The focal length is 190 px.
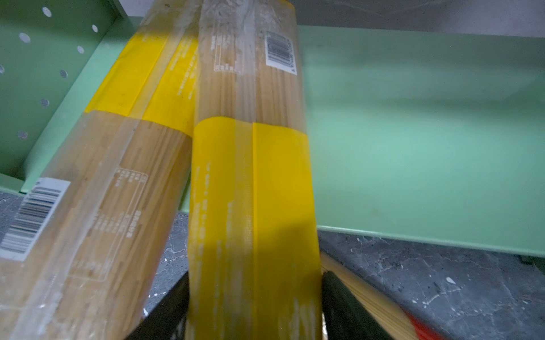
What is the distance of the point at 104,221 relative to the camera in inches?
3.98

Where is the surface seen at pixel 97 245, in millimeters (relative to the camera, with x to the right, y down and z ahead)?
(-83, 36, 97)

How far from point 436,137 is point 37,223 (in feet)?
0.847

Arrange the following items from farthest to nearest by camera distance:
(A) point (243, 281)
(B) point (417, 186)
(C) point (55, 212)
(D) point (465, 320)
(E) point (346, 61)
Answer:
(D) point (465, 320)
(E) point (346, 61)
(B) point (417, 186)
(C) point (55, 212)
(A) point (243, 281)

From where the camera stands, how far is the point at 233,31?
0.144m

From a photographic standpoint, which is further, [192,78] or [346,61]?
[346,61]

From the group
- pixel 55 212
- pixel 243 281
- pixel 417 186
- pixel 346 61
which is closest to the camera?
pixel 243 281

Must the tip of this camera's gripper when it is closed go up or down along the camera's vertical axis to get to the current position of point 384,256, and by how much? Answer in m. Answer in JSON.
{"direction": "down", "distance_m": 0.048}

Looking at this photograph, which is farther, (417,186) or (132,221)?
(417,186)

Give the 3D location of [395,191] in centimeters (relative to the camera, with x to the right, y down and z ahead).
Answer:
(9.3, 1.4, 13.1)

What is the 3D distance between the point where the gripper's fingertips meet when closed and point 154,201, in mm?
71

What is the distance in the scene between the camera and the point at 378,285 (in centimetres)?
21.9

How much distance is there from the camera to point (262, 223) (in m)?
0.088

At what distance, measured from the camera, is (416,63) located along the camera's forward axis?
0.176 meters

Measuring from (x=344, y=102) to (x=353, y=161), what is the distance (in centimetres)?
5.2

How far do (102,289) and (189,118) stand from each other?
0.330ft

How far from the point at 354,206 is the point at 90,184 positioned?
0.525 feet

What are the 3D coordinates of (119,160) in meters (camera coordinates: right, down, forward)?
(-0.084, -0.005, 0.114)

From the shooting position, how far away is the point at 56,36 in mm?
162

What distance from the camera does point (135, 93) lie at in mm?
133

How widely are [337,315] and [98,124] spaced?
0.536 ft

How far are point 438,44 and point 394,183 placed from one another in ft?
0.510

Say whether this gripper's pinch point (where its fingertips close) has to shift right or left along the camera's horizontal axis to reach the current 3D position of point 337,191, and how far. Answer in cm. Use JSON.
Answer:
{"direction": "right", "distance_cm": 5.4}

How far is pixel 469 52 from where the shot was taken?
0.180 metres

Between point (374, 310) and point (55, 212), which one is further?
point (374, 310)

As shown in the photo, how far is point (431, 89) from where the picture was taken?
164mm

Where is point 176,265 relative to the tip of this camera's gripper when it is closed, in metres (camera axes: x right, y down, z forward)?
(-0.100, 0.058, 0.136)
